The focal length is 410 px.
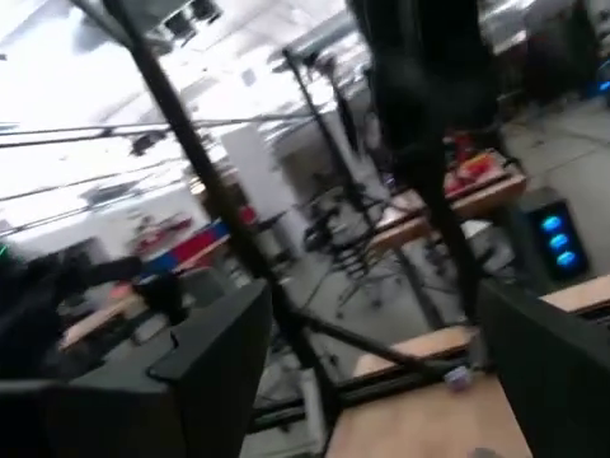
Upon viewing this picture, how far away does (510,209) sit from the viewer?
2123 millimetres

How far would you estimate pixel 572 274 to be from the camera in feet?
7.54

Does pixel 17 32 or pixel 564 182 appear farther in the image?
pixel 564 182

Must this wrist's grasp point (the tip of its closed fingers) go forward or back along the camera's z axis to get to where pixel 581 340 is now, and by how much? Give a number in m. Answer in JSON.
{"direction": "back", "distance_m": 0.041}

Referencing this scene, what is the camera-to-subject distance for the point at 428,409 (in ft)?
2.30

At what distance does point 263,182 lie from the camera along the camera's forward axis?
6.05 meters

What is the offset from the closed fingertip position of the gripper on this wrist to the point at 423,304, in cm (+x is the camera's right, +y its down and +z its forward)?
(60.4, 37.7, 201.3)

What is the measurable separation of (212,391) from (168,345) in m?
0.01

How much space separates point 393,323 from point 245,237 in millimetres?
2377

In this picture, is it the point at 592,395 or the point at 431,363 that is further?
the point at 431,363

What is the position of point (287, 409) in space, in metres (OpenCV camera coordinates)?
(-0.036, 0.398, 0.923)

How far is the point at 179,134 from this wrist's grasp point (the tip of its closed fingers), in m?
0.74

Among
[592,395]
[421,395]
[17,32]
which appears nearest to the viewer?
[592,395]

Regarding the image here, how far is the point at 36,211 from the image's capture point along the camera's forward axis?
15.556 ft

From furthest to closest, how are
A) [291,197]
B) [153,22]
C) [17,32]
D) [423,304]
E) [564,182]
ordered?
1. [291,197]
2. [564,182]
3. [153,22]
4. [17,32]
5. [423,304]

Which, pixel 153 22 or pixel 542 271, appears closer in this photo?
pixel 542 271

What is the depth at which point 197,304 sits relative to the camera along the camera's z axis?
256.8 cm

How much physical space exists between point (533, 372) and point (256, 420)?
978 millimetres

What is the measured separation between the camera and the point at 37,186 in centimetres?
474.9

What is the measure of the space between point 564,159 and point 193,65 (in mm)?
4189

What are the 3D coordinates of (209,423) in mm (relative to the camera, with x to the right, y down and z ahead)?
(-16, 32, 70)

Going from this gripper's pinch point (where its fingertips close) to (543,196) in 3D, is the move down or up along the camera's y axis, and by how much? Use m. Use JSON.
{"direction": "up", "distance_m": 0.217}

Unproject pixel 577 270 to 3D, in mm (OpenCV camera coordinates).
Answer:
(1602, 243, 2286)

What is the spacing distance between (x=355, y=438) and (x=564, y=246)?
2120 millimetres

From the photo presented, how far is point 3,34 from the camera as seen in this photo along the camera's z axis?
246.4 centimetres

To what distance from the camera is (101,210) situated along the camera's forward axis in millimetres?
5044

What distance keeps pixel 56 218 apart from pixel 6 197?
48.0 centimetres
